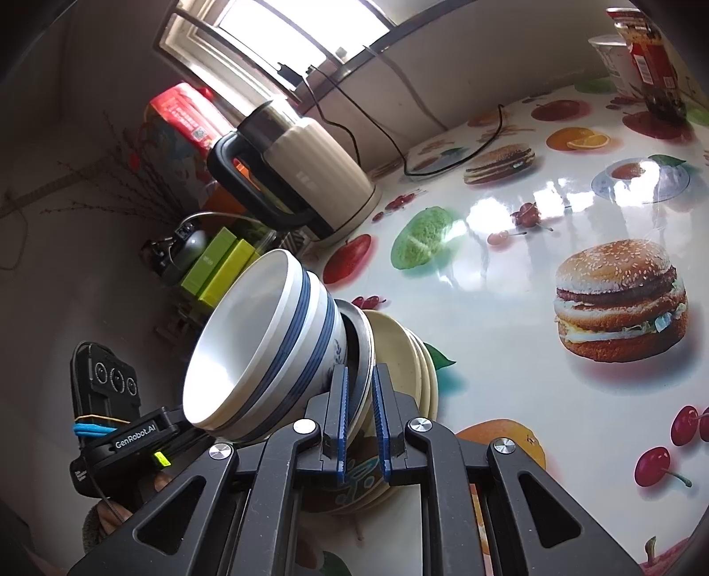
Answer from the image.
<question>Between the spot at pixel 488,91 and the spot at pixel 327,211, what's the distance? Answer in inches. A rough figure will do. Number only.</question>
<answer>15</answer>
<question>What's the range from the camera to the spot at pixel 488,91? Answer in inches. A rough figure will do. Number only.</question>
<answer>13</answer>
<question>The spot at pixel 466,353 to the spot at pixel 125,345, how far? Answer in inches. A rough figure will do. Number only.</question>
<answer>45</answer>
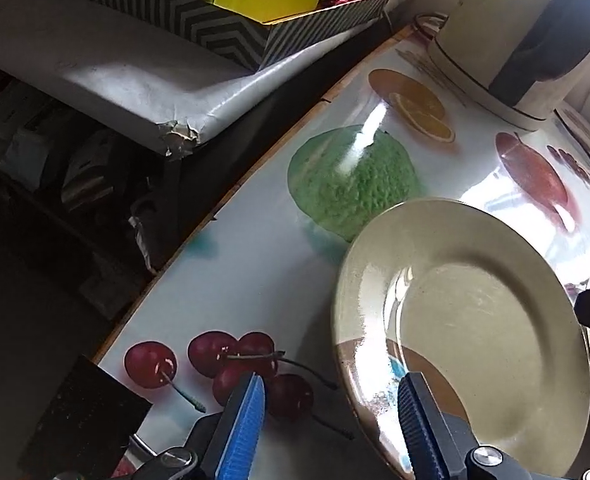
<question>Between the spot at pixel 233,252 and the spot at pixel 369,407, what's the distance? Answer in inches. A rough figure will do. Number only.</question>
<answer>3</answer>
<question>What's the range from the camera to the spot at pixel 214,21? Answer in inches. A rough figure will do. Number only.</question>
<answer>9</answer>
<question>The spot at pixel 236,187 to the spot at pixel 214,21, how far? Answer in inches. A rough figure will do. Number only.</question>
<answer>5</answer>
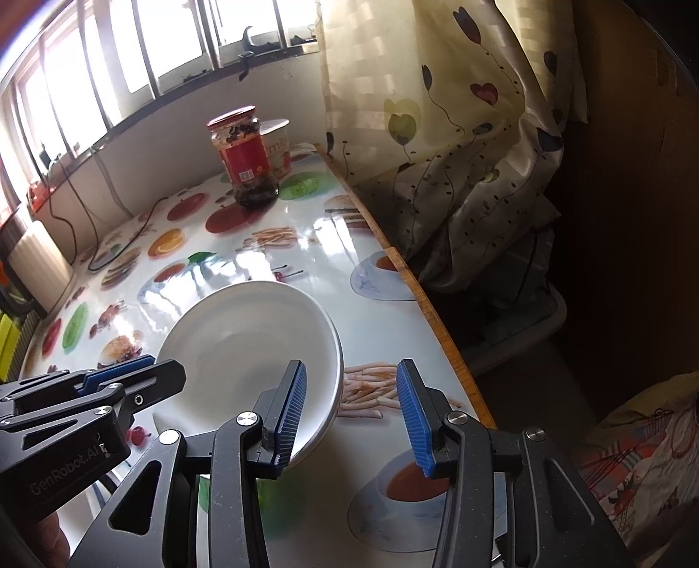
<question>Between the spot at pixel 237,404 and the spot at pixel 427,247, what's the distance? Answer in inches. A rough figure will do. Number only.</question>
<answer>15</answer>
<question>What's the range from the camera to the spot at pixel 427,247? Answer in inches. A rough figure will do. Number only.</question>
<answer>17</answer>
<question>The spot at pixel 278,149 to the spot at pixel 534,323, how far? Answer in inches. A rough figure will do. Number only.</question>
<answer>25</answer>
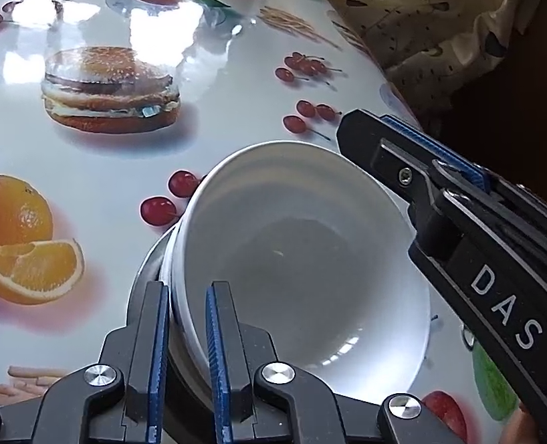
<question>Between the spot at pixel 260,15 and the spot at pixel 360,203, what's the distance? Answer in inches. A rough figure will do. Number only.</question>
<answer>11</answer>
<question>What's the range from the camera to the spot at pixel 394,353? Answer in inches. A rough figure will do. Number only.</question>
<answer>6</answer>
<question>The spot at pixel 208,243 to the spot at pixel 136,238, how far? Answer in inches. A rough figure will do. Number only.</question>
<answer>3</answer>
